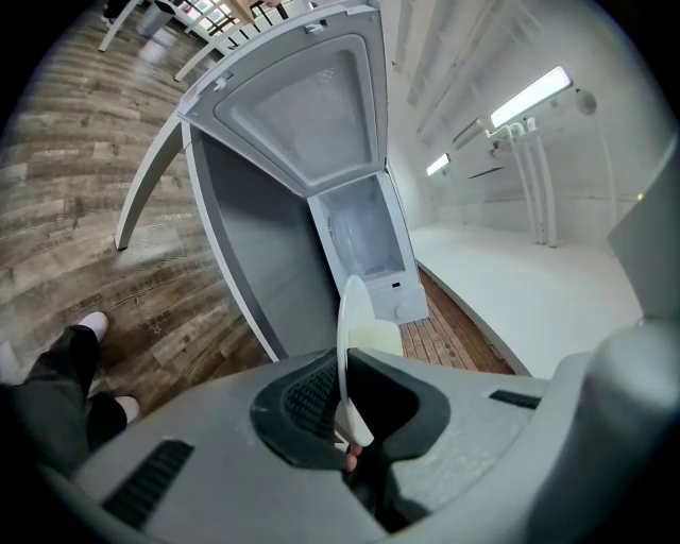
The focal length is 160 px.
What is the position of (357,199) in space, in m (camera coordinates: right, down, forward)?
(0.070, -0.297, 0.643)

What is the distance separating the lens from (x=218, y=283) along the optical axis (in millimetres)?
822

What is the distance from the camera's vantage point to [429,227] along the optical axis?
4009 mm

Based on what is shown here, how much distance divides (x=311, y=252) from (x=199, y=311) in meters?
0.748

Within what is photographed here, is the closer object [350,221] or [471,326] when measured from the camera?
[350,221]

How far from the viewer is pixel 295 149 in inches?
9.83

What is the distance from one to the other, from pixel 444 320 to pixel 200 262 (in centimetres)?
164.0

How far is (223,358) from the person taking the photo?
0.701 meters

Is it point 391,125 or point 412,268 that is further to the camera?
point 391,125

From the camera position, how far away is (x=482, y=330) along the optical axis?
0.743 m

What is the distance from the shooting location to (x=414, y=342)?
38.37 inches

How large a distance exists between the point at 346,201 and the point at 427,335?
0.997m

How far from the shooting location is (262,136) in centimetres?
19.1

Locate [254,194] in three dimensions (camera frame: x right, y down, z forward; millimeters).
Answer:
(-146, -127, 240)

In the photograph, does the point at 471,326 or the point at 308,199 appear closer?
the point at 308,199

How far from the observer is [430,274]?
64.33 inches

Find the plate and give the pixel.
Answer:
[350,330]

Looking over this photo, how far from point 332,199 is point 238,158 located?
1.113 ft
